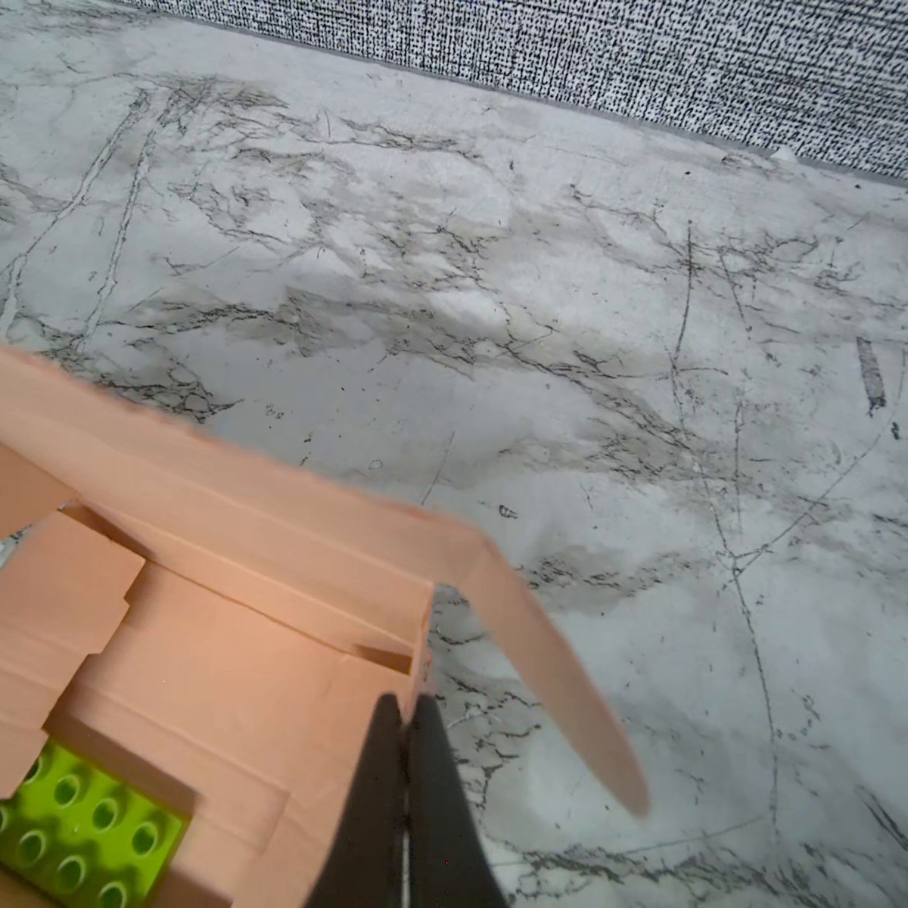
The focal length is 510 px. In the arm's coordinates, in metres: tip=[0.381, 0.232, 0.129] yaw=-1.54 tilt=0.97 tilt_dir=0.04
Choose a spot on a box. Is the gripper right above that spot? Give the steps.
Box: pixel (209, 644)
Where the gripper would land: (409, 731)
Gap right in the image ~ -0.079 m
Gap up in the image ~ 0.029 m
Image right, in the arm's axes = (cos(yaw), sin(yaw)) = (cos(-1.54), sin(-1.54)) = (0.031, -1.000)
Image up, in the arm's axes = (-sin(yaw), cos(yaw)) = (1.000, 0.031)
Move = gap right * image right + gap up * image up = -0.079 * (0.031, -1.000) + 0.029 * (1.000, 0.031) = (0.027, 0.080) m
New position = tip + move = (0.381, 0.232) + (0.027, 0.080) = (0.408, 0.312) m
Distance to move = sqrt(0.027**2 + 0.080**2) = 0.084 m
Lined up (within 0.02 m)? 0.084 >= 0.02, so no
